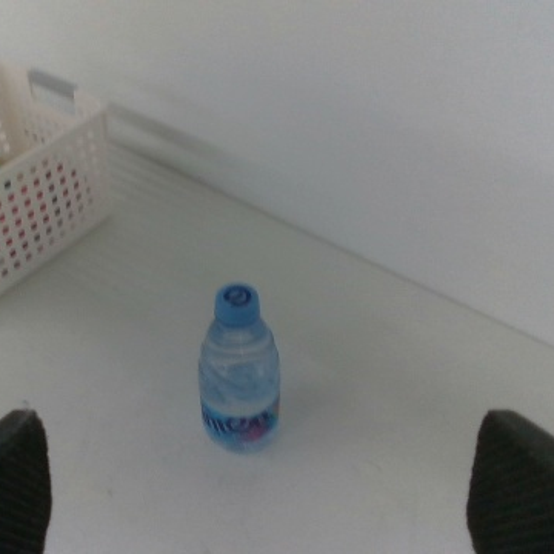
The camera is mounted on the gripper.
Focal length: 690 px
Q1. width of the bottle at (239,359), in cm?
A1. 6.0

